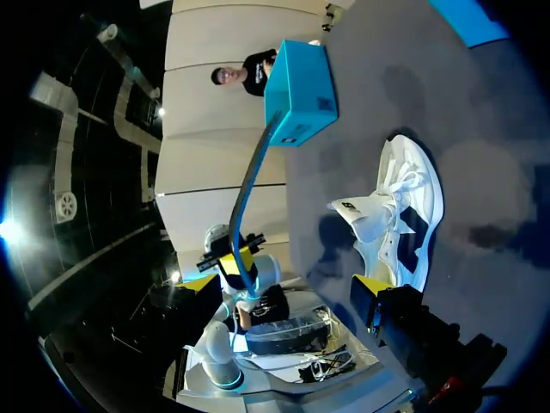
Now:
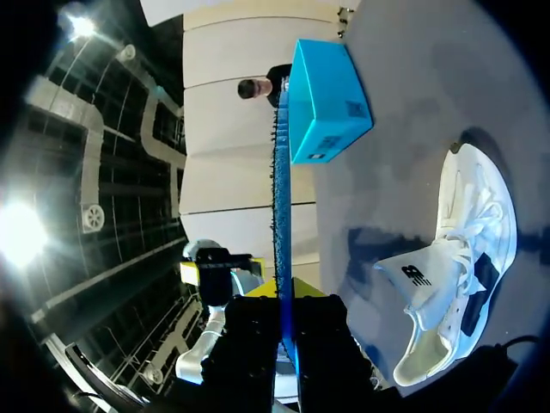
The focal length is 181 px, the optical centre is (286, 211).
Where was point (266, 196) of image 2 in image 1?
[239, 177]
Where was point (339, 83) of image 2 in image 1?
[313, 82]
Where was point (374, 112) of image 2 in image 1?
[340, 107]
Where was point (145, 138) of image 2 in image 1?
[118, 120]
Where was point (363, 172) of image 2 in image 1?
[328, 155]
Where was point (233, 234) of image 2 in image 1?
[205, 214]
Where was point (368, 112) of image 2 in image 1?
[335, 107]
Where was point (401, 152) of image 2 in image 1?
[357, 140]
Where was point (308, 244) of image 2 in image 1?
[279, 225]
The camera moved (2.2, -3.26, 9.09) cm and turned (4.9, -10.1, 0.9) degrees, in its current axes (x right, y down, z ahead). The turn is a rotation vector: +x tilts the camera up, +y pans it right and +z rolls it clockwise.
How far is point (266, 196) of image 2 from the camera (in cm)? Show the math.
Same point in image 1: (239, 177)
Lens distortion: small
With the camera's turn undone = (239, 177) rotated by (-4.9, 10.1, -0.9) degrees = (272, 194)
Parallax in x = 272 - 266 = 6 px, too small to triangulate
Estimated depth ≈ 166.0 cm
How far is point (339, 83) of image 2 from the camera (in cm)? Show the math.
Same point in image 1: (313, 82)
Lens distortion: too large to triangulate
Estimated depth ≈ 33.4 cm
